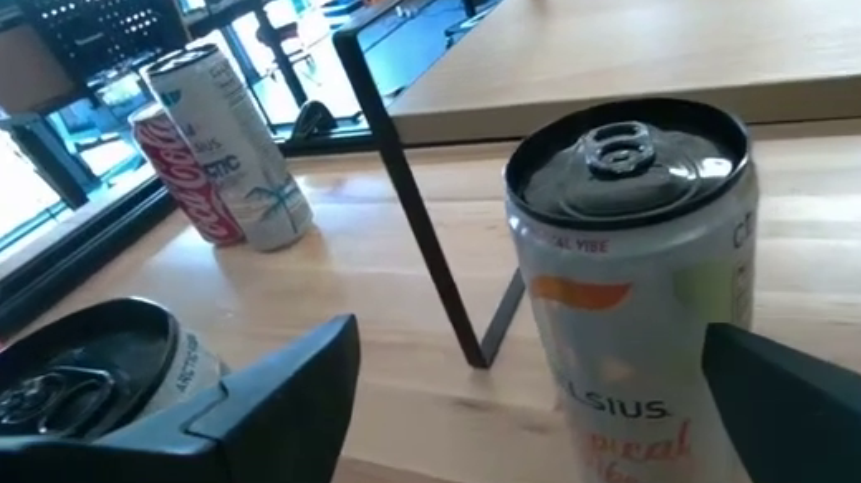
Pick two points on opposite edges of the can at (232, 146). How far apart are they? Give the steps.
Physical size ≈ 5.5 cm
Opposite edges: (202, 166), (265, 126)
Apparent size = sqrt((265 - 202)^2 + (166 - 126)^2) = 75 px
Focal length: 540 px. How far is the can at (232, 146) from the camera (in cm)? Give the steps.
Depth = focal length * physical size / apparent size = 540 * 5.5 / 75 = 39.6 cm
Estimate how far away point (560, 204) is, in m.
0.12
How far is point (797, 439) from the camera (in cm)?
8.0
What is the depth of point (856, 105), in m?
0.14
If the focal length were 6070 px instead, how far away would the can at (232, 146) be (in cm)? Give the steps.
Depth = focal length * physical size / apparent size = 6070 * 5.5 / 75 = 445.1 cm
